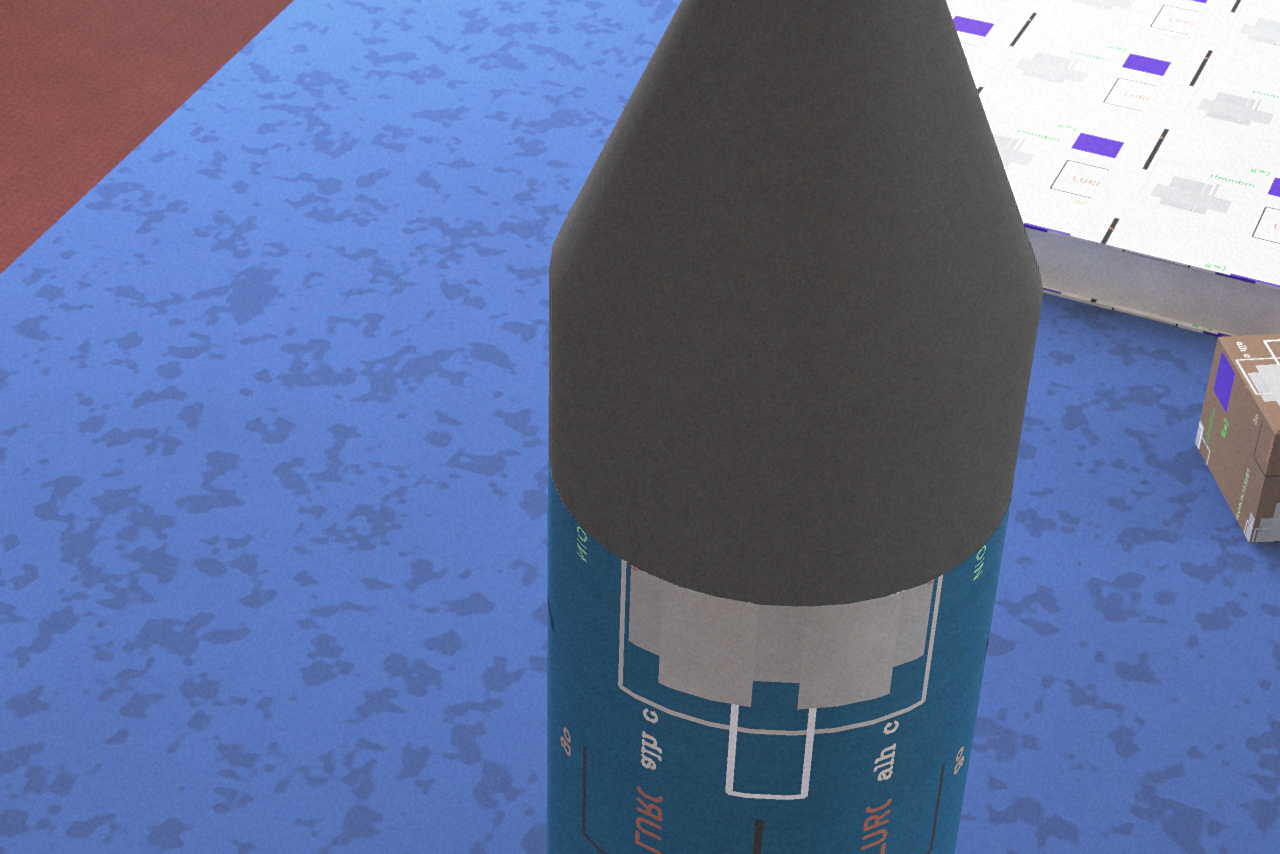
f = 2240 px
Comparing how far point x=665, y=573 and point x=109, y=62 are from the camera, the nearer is point x=665, y=573.
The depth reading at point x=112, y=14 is 2.252 m.
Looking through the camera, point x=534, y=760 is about 0.518 m away.
